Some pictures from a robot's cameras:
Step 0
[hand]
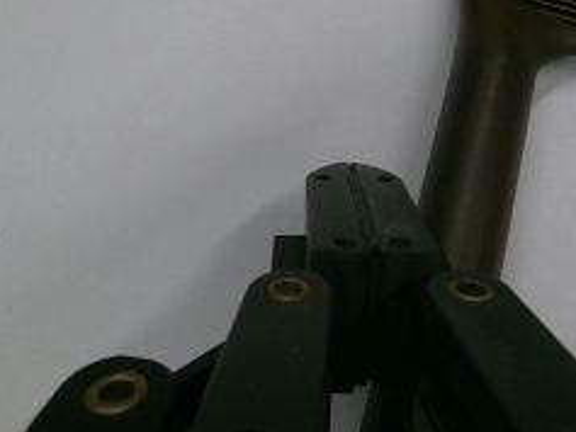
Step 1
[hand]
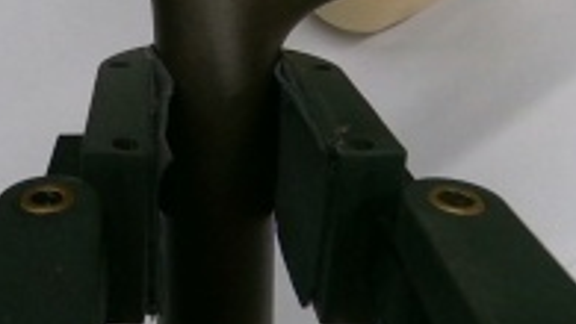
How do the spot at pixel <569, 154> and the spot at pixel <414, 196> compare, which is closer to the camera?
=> The spot at pixel <414, 196>
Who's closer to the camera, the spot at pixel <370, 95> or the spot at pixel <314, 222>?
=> The spot at pixel <314, 222>
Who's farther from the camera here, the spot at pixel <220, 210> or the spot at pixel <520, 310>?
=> The spot at pixel <220, 210>
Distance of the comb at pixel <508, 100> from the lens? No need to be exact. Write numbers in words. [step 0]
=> Ten centimetres
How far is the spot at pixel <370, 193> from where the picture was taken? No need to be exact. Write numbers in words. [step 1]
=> Eight centimetres
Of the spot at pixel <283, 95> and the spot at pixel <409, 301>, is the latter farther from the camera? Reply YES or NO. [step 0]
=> NO
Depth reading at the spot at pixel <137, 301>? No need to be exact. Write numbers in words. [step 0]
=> Eleven centimetres
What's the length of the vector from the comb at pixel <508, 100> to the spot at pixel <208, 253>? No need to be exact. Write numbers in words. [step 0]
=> Seven centimetres
